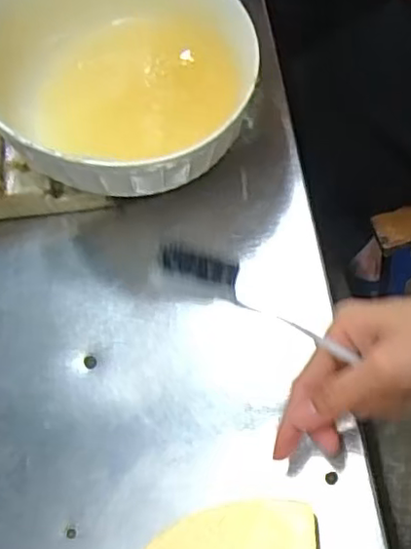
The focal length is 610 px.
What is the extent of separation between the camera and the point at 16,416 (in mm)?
411

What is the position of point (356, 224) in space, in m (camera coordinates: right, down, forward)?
(0.177, -0.055, 0.715)

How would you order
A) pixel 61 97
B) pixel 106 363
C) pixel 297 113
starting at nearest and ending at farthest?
pixel 106 363 → pixel 61 97 → pixel 297 113

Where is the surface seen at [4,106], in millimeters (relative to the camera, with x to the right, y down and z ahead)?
(-124, -101, 451)

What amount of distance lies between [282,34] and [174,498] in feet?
1.667

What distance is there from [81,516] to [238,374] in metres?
0.127

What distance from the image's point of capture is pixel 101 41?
1.559ft

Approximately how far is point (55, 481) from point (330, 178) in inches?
16.83

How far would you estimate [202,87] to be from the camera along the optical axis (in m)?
0.472

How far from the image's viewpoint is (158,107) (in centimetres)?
48.1

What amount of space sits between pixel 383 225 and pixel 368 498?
38.5 centimetres

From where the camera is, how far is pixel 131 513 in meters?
0.359

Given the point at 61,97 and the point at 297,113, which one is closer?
the point at 61,97

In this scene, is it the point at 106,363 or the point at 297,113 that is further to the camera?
the point at 297,113

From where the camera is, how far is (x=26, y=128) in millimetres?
457

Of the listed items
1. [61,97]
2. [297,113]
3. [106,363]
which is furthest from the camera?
[297,113]

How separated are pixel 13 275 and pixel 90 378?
0.336ft

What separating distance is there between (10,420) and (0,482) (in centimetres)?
4.1

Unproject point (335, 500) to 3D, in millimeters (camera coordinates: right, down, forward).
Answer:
(78, 138, 348)

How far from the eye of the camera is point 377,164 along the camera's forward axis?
25.11 inches

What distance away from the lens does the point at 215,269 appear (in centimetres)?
28.1

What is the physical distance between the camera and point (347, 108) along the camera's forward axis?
63.1 centimetres
